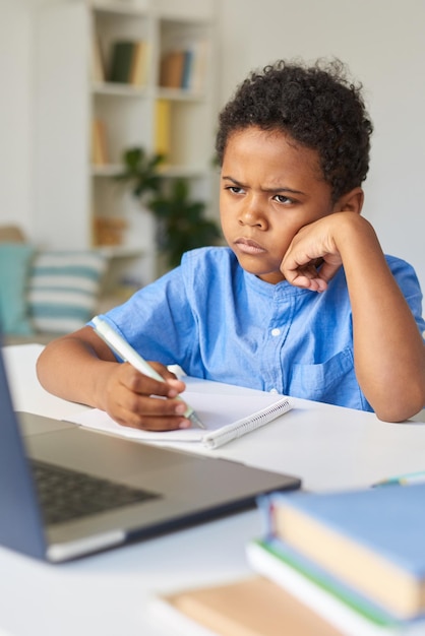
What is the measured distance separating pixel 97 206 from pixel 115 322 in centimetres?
338

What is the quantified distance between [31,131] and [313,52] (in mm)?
1383

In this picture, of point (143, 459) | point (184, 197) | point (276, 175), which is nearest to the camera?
point (143, 459)

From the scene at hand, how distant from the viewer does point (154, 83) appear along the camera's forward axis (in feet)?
15.3

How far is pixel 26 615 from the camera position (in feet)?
2.00

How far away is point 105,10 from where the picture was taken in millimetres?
4496

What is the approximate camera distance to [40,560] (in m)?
0.68

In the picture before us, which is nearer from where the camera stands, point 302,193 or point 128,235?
point 302,193

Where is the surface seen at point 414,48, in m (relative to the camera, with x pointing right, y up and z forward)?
(0.84, 1.12, 3.97)

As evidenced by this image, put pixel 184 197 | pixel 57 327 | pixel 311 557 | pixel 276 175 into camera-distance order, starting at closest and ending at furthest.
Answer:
1. pixel 311 557
2. pixel 276 175
3. pixel 57 327
4. pixel 184 197

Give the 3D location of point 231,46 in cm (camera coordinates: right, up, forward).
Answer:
(10, 142, 499)

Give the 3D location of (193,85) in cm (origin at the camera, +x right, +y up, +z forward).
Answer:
(-10, 118, 487)

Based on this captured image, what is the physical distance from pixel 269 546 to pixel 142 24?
434 centimetres

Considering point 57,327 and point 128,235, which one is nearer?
point 57,327

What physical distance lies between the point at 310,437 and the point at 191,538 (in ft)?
1.16

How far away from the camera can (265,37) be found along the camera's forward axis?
475 cm

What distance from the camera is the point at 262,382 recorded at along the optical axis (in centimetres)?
151

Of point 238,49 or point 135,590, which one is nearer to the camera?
point 135,590

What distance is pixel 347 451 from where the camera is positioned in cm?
101

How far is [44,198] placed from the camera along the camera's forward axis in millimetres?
4574

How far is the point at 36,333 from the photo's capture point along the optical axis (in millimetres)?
3980

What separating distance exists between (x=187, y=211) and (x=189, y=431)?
3718mm

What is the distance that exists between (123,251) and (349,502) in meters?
4.07
